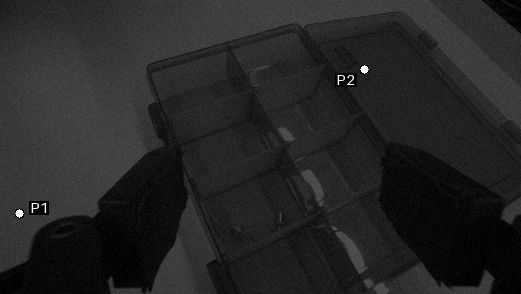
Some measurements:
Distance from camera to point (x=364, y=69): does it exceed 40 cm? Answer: Nope.
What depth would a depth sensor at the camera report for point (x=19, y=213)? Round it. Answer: 20 cm.
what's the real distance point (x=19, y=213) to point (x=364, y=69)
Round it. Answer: 30 cm.
